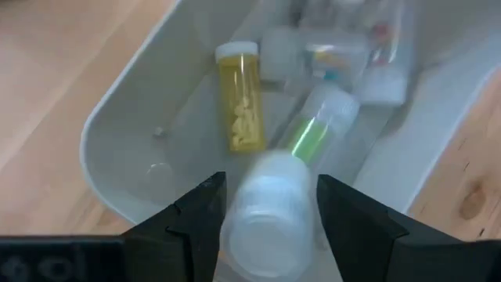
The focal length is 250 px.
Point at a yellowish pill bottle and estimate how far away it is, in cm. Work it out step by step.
Pixel: (237, 54)
Edge pixels: (235, 41), (245, 151)
Apparent size = sqrt((245 - 235)**2 + (151 - 41)**2) = 110 px
Real size ~ 7.0 cm
Depth = focal length * real size / apparent size = 250 * 7.0 / 110 = 15.9 cm
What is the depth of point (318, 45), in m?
0.180
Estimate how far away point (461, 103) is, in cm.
13.1
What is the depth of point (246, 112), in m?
0.162
